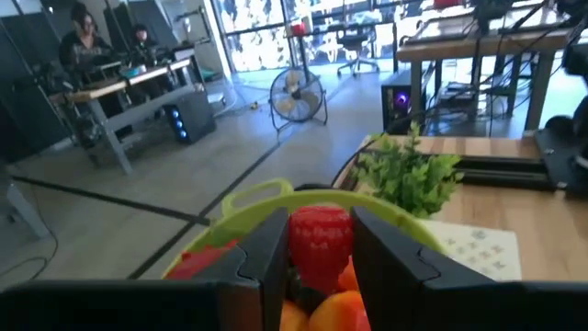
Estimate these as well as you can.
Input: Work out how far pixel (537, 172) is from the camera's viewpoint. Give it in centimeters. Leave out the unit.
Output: 48.2
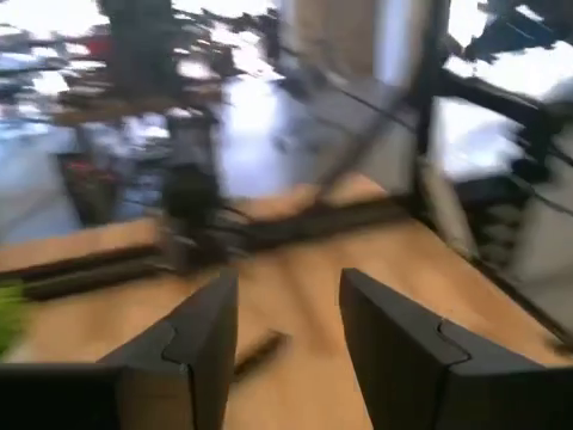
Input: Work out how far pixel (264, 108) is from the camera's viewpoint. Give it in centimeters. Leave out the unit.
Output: 333.5
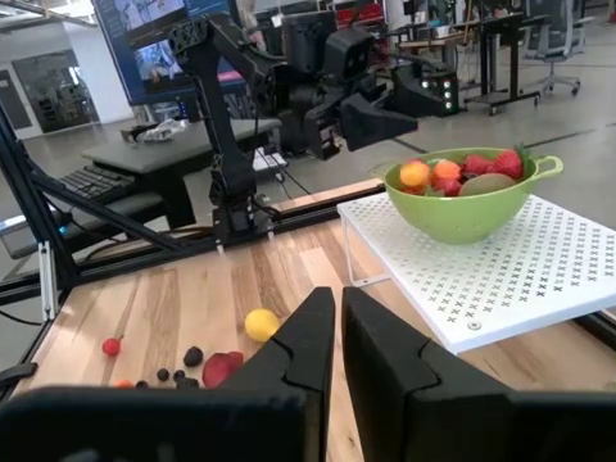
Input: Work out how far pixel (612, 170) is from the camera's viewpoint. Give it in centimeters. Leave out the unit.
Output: 260.0
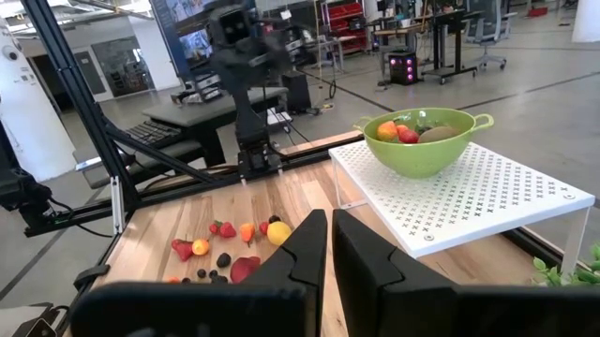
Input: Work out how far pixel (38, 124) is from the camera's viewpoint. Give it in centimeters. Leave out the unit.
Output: 349.3
